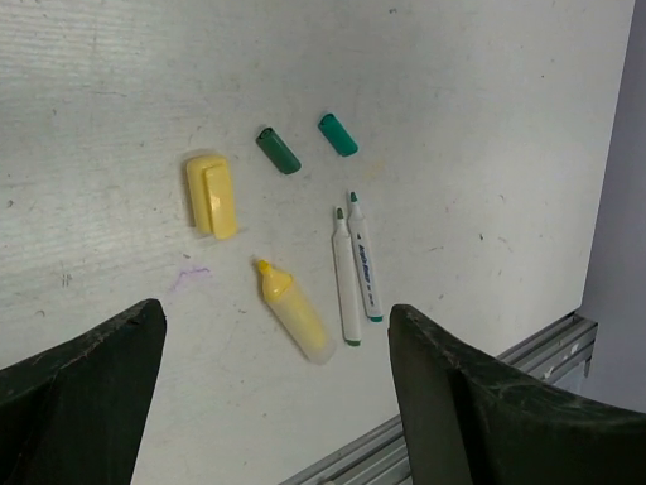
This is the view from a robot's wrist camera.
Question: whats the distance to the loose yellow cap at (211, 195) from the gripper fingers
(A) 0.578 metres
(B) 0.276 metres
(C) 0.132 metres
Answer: C

